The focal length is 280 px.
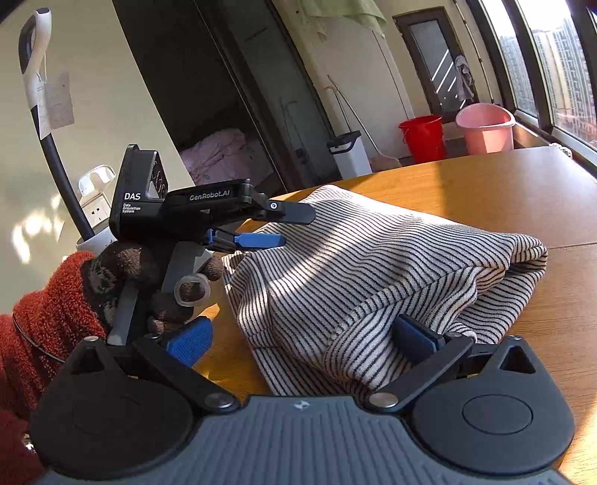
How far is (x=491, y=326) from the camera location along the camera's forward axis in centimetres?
14.0

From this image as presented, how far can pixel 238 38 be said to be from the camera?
1207 millimetres

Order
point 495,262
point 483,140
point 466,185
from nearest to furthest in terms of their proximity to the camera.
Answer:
point 495,262 → point 466,185 → point 483,140

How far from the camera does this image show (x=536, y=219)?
0.663 ft

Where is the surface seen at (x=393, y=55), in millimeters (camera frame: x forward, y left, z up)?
(1661, -706, 1533)

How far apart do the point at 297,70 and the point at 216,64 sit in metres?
0.80

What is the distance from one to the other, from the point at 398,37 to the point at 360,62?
390mm

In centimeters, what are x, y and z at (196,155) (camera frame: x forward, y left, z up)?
(163.4, 68.7, 64.0)

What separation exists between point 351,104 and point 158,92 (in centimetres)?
145.0

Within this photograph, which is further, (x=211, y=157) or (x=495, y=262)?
(x=211, y=157)

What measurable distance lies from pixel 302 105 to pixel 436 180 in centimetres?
200.3

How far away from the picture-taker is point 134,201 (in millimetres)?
187

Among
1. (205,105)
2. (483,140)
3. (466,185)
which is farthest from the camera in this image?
(205,105)

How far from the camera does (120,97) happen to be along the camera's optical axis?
2.006 ft

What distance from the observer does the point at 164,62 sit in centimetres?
134.0

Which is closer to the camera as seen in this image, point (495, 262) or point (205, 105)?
point (495, 262)

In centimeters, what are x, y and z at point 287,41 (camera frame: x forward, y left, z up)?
(179.8, 12.4, 174.2)

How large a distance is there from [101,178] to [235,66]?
46.67 inches

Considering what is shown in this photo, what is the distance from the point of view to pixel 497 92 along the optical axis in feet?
4.76

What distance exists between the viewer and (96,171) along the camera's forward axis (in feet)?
1.52

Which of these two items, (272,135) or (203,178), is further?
(203,178)

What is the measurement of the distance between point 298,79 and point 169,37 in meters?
1.09

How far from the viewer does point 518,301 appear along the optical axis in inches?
5.63
